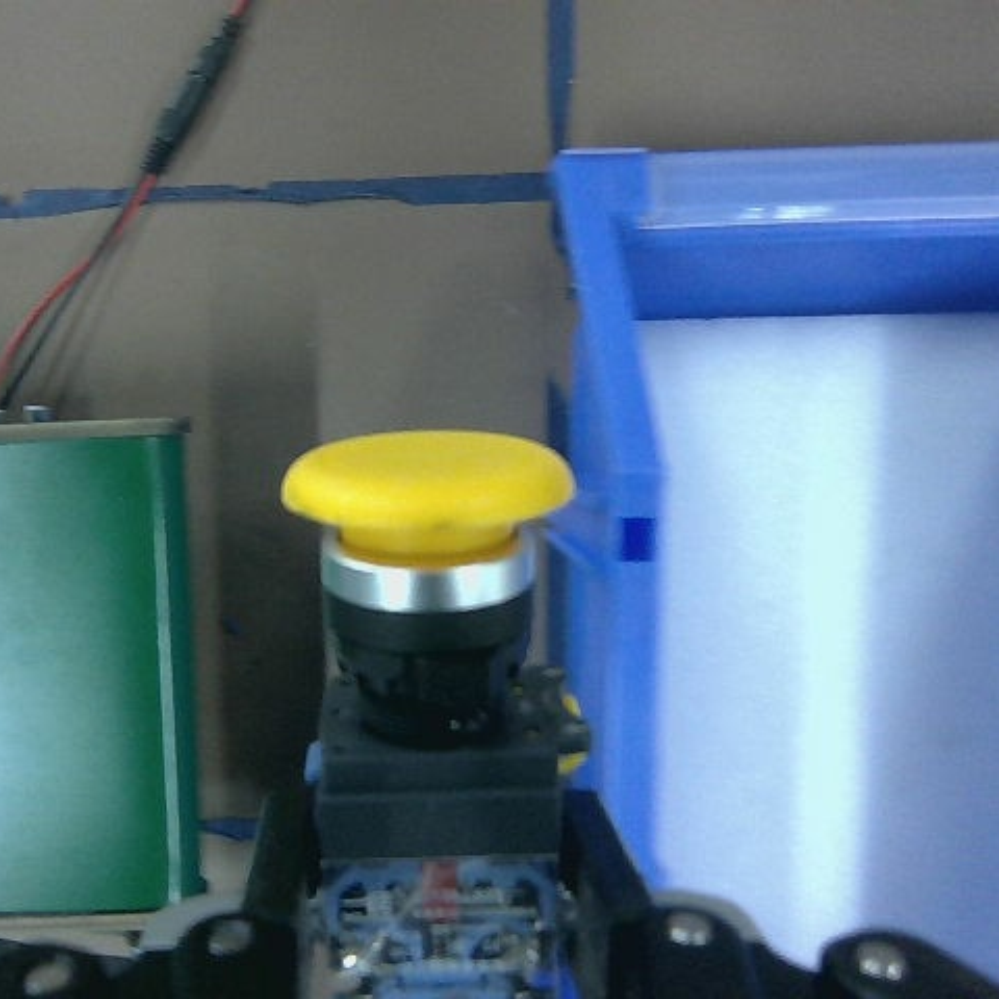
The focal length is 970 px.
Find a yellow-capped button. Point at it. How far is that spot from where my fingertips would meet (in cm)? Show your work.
Where the fingertips would meet: pixel (431, 850), depth ≈ 16.0 cm
Yellow-capped button: pixel (413, 498), depth ≈ 13.2 cm
Forward = object depth − fingertip depth = 13.2 − 16.0 = -2.8 cm
Right of the fingertips ≈ -0.5 cm
Down from the fingertips ≈ -5.8 cm
Total distance = √(forward² + right² + down²) = √((-2.8)² + (-0.5)² + (-5.8)²) = 6.5 cm
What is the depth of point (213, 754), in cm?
37.0
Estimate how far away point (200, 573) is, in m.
0.363
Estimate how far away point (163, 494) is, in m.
0.292
